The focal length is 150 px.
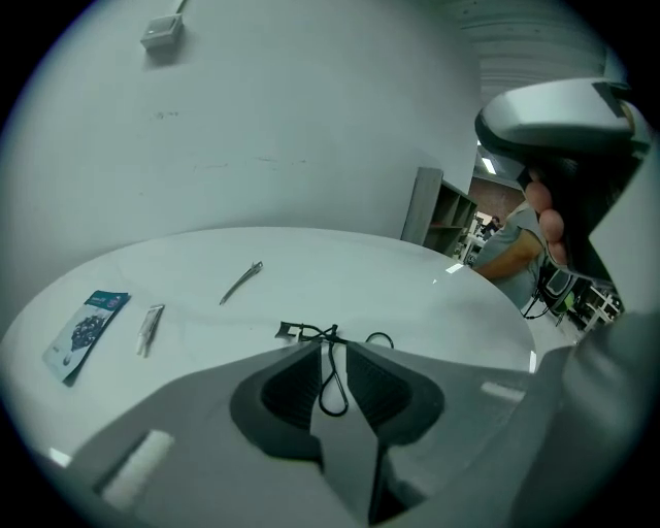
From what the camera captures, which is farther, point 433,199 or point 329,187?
point 433,199

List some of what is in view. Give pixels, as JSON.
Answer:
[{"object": "black eyelash curler", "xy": [308, 331]}, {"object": "slim metal hair clip", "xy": [241, 282]}, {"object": "blue packet", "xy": [85, 327]}]

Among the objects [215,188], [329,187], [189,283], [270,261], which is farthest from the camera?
[329,187]

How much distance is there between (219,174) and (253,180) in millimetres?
90

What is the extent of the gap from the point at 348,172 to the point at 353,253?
0.365m

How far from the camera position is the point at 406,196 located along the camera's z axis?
68.8cm

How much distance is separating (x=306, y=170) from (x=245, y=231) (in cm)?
27.3

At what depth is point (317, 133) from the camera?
1.234ft

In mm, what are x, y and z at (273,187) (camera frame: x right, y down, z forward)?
(-164, -221, 399)

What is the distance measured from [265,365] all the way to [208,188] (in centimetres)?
44.5

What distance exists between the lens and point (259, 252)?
23.1 centimetres

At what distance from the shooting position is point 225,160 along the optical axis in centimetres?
30.1

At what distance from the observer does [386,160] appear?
1.744ft

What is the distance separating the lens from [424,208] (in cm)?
65.4

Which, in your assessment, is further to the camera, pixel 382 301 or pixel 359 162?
pixel 359 162

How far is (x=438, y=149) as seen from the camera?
0.646m

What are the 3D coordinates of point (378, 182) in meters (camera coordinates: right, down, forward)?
(0.188, -0.334, 0.566)

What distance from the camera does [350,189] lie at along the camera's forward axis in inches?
20.58
